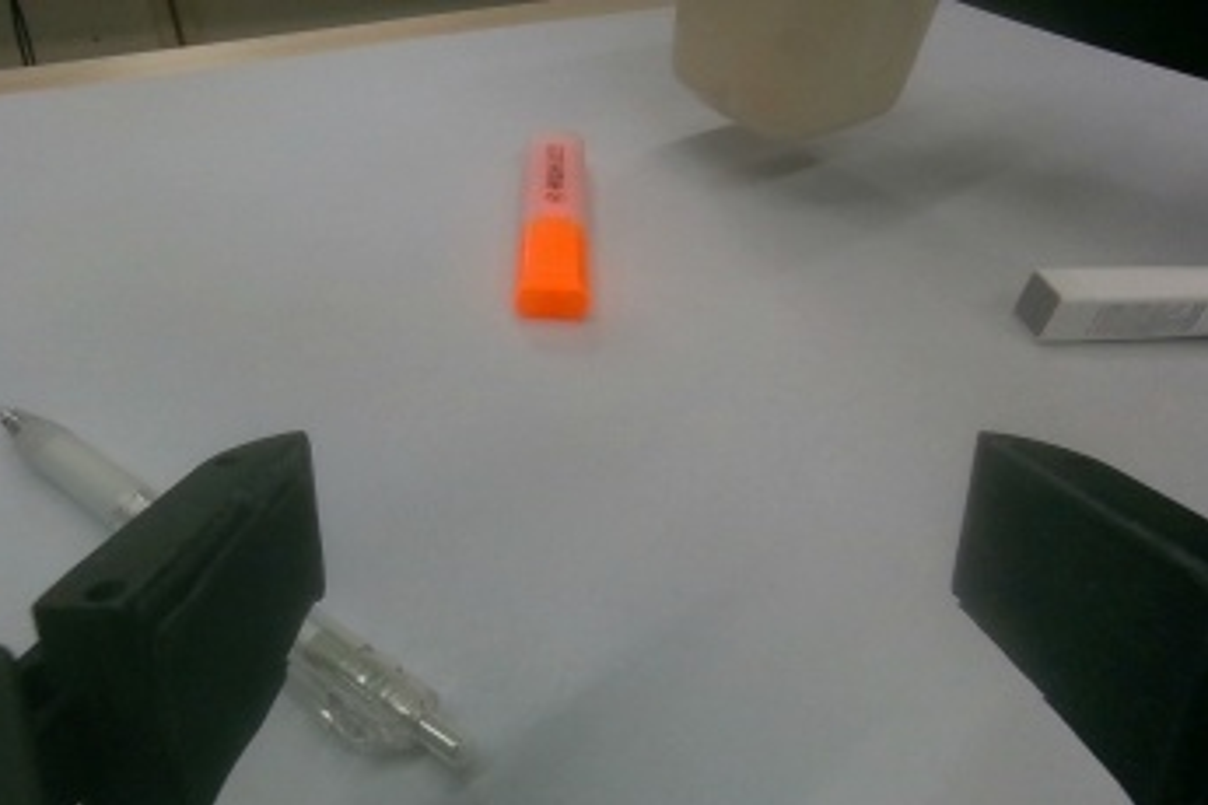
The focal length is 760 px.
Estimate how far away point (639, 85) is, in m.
0.403
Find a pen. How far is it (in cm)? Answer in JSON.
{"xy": [376, 705], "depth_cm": 15.0}
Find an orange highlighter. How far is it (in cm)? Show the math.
Pixel: (554, 190)
Endpoints: (523, 227), (586, 227)
Apparent span = 586 - 523 = 63 px
True span ≈ 2.2 cm
Distance from the camera = focal length × true span / apparent span = 760 × 2.2 / 63 = 26.5 cm
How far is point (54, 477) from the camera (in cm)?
18.2
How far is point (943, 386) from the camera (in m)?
0.237
